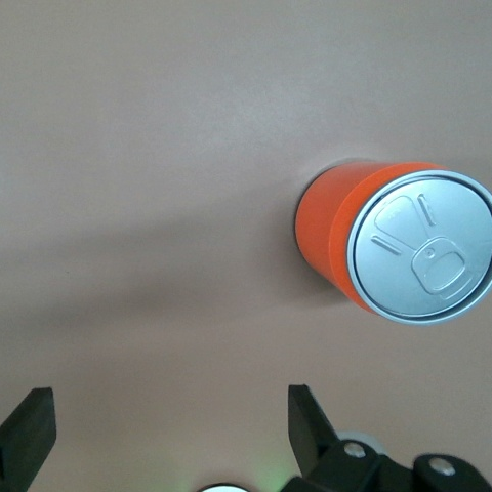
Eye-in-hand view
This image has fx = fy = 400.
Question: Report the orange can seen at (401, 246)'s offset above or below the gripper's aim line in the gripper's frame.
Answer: 3.2 cm up

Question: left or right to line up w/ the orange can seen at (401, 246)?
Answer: Right

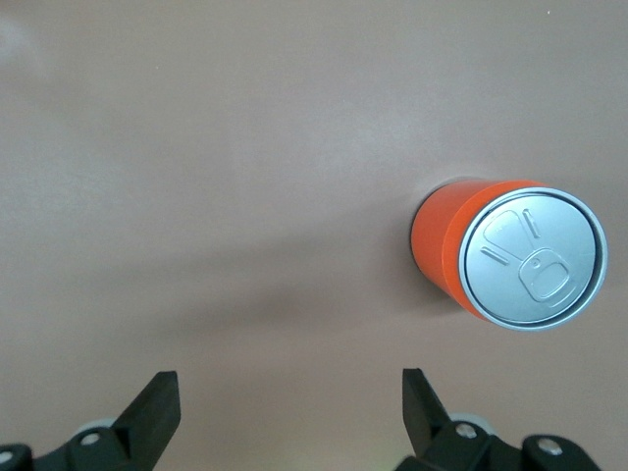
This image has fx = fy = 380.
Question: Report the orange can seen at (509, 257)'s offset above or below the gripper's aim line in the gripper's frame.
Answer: 0.7 cm up

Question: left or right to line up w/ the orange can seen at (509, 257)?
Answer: Right

